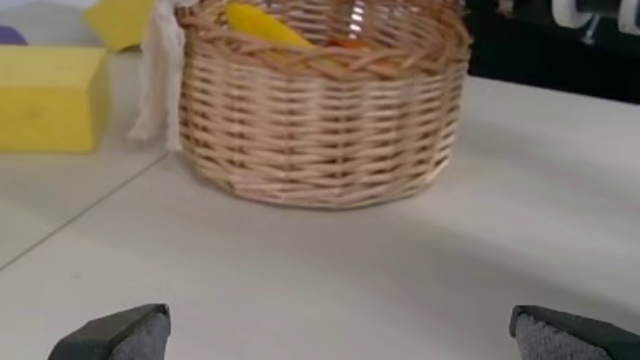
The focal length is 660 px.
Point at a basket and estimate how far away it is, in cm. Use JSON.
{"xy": [322, 111], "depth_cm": 39.0}
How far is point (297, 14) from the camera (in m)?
0.531
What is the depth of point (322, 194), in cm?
41.8
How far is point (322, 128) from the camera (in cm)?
39.5
